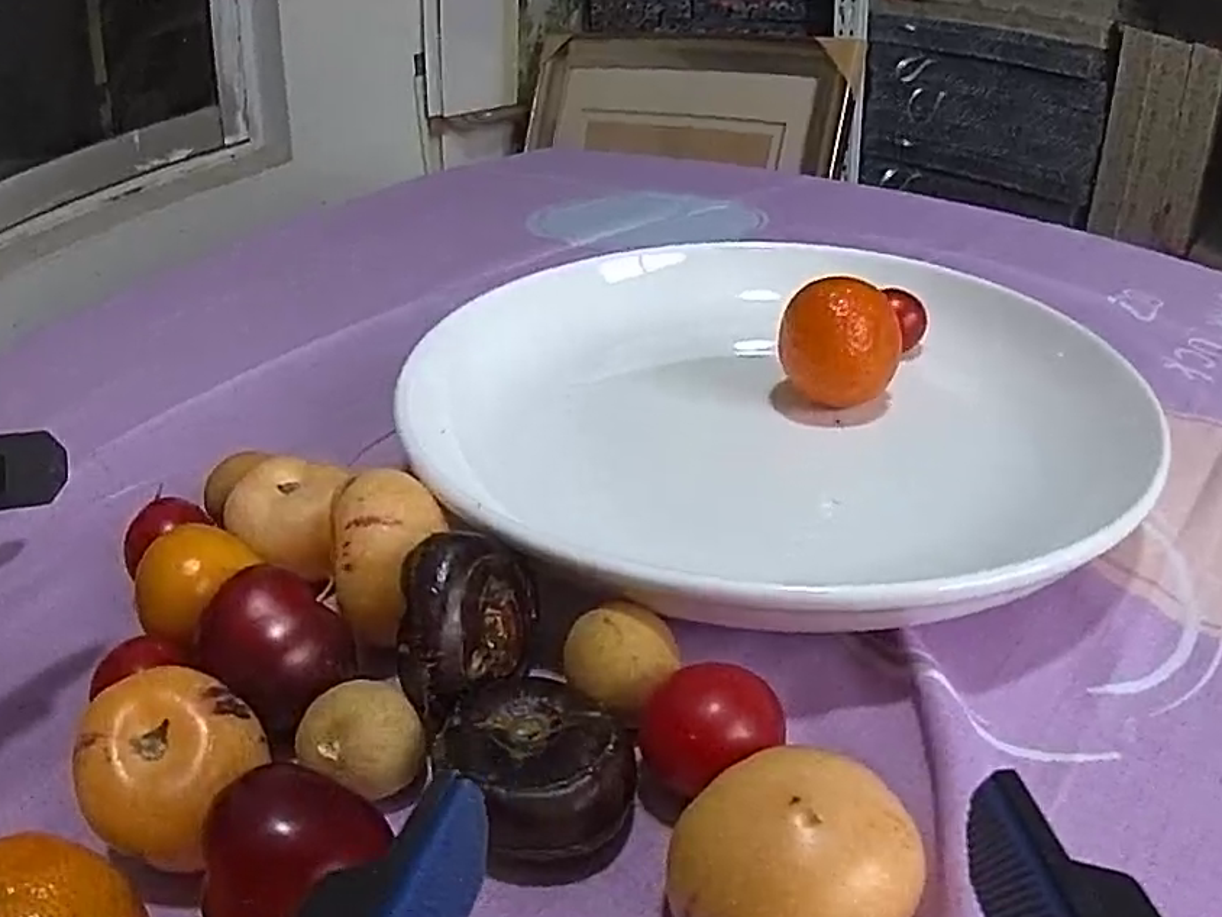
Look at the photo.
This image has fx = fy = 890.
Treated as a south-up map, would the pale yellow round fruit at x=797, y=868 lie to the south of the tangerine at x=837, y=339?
No
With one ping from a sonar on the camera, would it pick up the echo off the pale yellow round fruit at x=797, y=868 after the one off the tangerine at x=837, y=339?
No
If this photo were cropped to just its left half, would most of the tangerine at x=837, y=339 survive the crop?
No
